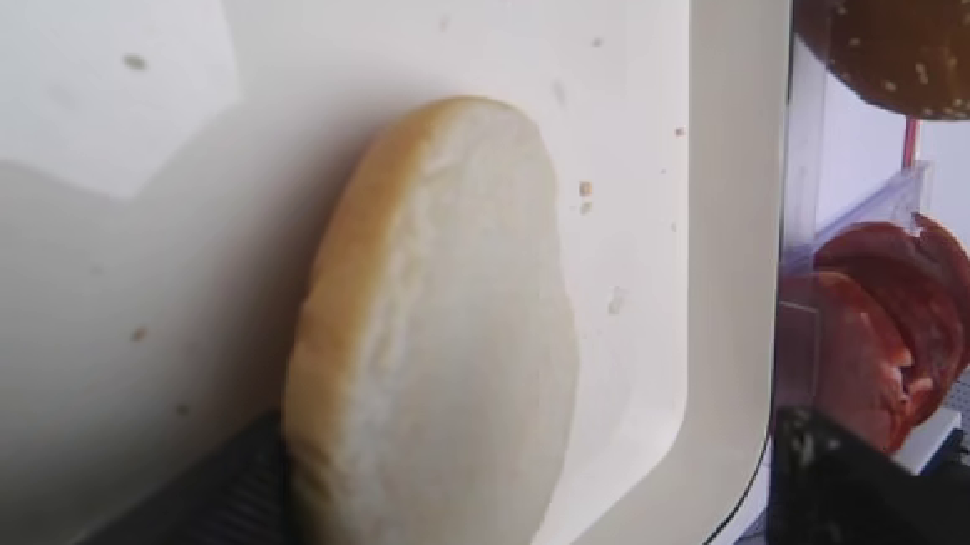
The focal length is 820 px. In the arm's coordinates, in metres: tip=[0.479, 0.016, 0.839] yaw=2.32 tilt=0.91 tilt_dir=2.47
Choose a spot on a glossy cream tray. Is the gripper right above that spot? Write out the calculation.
Glossy cream tray: pixel (500, 15)
Spot straight below the gripper: (454, 433)
Gap right in the image ≈ 0.043 m
Gap up in the image ≈ 0.067 m
Image right, in the arm's axes = (cos(yaw), sin(yaw)) = (cos(2.32), sin(2.32)) = (-0.681, 0.732)
Image up, in the arm's axes = (-sin(yaw), cos(yaw)) = (-0.732, -0.681)
Move = gap right * image right + gap up * image up = 0.043 * (-0.681, 0.732) + 0.067 * (-0.732, -0.681) = (-0.078, -0.014) m
Goal = tip + move = (0.479, 0.016) + (-0.078, -0.014) = (0.401, 0.002) m
Length of the move = sqrt((-0.078)^2 + (-0.014)^2) = 0.079 m
Lined up (within 0.02 m)? 0.079 >= 0.02, so no
